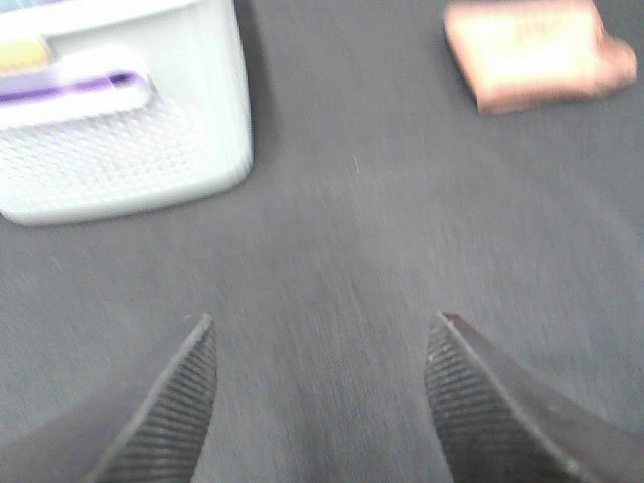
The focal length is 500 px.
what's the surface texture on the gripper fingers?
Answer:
The gripper fingers have ridges running across them.
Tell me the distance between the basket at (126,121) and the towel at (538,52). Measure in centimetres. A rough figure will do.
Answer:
41
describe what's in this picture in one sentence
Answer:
Two dark gripper fingers point over a dark grey surface, with a white basket holding purple and yellow items at the top left and a folded peach-orange cloth at the top right.
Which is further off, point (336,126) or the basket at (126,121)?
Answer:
point (336,126)
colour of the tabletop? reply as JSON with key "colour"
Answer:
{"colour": "dark grey"}
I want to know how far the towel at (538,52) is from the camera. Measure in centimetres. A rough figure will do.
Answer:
51
